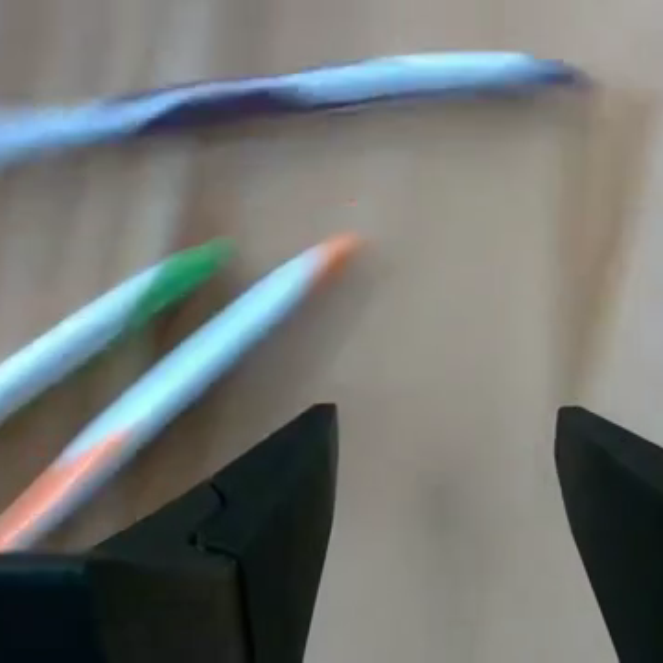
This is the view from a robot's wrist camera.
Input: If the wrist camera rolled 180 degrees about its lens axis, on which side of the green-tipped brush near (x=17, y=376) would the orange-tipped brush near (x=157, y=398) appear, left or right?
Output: left
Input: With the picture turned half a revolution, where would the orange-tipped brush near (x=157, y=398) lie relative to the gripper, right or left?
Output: right
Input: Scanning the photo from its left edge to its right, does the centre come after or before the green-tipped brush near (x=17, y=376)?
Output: after
